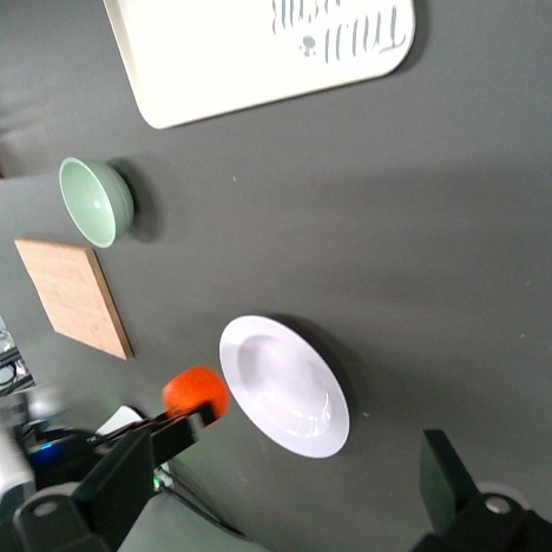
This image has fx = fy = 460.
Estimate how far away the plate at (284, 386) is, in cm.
60.2
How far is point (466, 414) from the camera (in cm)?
48.3
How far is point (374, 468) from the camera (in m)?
0.61
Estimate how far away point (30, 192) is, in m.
0.91
